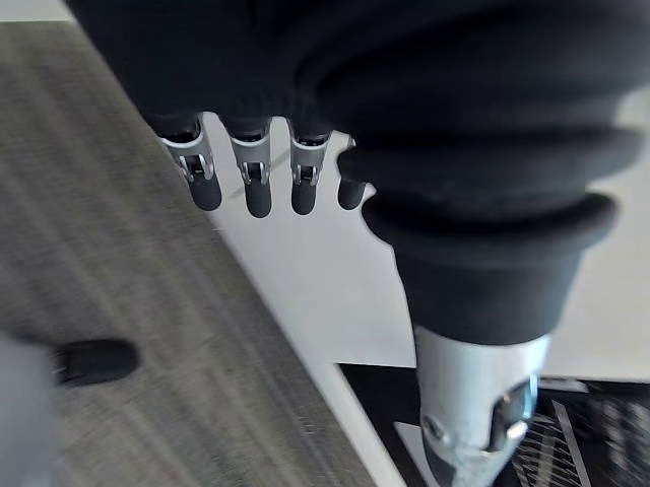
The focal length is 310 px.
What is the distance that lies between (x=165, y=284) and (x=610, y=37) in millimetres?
661

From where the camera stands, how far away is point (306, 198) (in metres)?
0.181

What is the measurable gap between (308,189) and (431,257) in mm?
125

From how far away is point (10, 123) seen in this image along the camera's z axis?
0.464m

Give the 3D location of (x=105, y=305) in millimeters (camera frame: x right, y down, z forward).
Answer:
(-392, 92, 527)

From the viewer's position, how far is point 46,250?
471 mm

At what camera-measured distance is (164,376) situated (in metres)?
0.548

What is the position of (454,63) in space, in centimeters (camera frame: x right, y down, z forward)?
(1.7, -2.6, 4.2)

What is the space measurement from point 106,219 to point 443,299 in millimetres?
631

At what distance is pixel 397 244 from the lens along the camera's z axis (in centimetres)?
6.3

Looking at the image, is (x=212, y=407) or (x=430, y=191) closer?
(x=430, y=191)

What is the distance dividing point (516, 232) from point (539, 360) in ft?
0.138

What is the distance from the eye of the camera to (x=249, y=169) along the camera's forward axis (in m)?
0.163

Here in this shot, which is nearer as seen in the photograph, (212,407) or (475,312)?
(475,312)

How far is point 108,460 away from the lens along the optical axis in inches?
19.70

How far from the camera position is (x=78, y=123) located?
52.2 centimetres

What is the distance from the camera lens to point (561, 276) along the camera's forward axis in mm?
60

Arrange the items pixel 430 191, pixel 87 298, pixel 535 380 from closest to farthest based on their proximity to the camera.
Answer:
pixel 430 191
pixel 535 380
pixel 87 298

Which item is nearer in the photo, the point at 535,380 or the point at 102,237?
the point at 535,380

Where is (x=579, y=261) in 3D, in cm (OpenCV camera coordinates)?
(5.0, 0.2, 6.3)

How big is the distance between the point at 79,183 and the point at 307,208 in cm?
52.6

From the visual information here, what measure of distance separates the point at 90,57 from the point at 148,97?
2.240ft

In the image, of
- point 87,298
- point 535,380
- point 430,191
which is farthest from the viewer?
point 87,298
